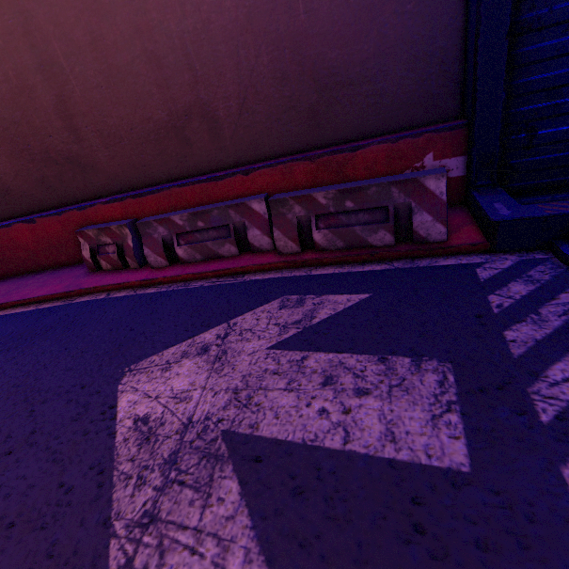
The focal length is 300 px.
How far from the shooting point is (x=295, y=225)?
183 inches

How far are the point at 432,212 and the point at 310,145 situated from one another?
2.92 m

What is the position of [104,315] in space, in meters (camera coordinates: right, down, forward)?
(-2.82, 0.48, 4.76)

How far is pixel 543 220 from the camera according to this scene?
11.2 ft

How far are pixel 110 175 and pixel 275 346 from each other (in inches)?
243

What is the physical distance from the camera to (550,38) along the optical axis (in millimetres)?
3766

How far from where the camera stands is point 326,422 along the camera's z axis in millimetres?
2248

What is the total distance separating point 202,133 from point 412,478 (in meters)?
6.45

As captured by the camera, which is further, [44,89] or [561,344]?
[44,89]

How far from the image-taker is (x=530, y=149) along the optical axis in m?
4.40

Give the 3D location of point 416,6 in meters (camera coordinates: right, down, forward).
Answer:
(1.96, -4.15, 4.38)

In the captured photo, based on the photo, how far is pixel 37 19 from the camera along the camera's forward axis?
5.51 meters

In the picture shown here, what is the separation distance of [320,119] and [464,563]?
596cm

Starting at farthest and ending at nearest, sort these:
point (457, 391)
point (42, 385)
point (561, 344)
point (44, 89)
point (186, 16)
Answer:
point (44, 89)
point (186, 16)
point (42, 385)
point (561, 344)
point (457, 391)

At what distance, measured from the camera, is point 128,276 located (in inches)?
225

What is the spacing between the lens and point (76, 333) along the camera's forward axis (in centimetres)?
444

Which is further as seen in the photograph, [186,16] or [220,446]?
[186,16]

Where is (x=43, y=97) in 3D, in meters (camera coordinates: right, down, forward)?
(-4.94, -3.85, 6.14)

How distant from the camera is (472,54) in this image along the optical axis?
4.03 m

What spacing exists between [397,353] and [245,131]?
5.15 metres

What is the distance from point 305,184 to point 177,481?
16.0ft

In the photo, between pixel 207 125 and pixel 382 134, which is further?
pixel 207 125

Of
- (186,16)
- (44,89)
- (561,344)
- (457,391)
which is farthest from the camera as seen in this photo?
(44,89)
